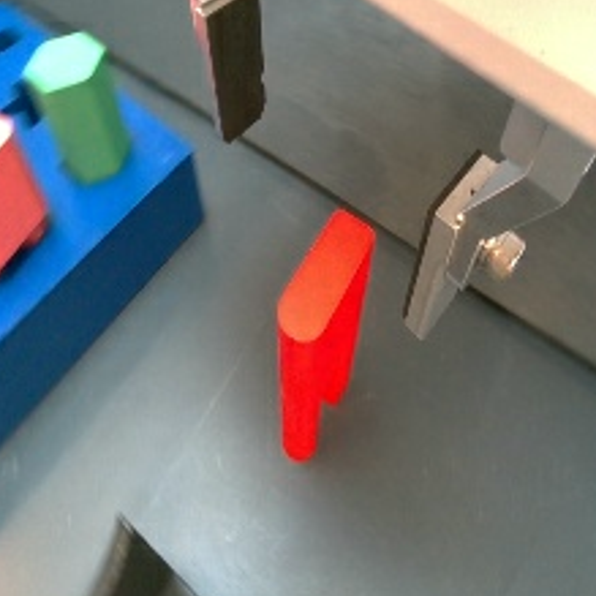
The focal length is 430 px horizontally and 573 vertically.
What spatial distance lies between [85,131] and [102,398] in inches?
4.59

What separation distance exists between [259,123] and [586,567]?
0.30m

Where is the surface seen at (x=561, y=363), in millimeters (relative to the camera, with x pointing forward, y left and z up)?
(267, -168, -31)

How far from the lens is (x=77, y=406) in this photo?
0.25 metres

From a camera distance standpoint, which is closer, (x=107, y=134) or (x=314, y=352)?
(x=314, y=352)

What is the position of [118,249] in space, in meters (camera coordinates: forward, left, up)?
(0.254, 0.108, 0.022)

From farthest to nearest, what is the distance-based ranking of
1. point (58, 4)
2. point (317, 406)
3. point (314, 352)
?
point (58, 4), point (317, 406), point (314, 352)

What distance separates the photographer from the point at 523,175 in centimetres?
9.0

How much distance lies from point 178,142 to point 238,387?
126 millimetres

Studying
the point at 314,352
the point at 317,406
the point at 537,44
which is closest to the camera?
the point at 537,44

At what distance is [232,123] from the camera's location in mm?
137

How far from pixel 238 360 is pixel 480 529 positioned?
0.15 meters

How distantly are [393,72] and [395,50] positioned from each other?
1.1 cm

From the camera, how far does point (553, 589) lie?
8.38 inches

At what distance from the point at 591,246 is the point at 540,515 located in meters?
0.12

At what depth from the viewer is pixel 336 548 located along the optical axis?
22.0 centimetres

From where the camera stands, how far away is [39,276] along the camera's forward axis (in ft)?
0.75

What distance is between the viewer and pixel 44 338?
23.6 centimetres

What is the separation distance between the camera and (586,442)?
0.24 meters

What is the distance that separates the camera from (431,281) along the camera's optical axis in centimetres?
12.3

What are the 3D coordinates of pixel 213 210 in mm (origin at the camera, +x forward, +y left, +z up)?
(319, 63, 49)

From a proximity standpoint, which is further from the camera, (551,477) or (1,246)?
(551,477)

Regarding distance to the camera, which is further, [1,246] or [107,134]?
[107,134]
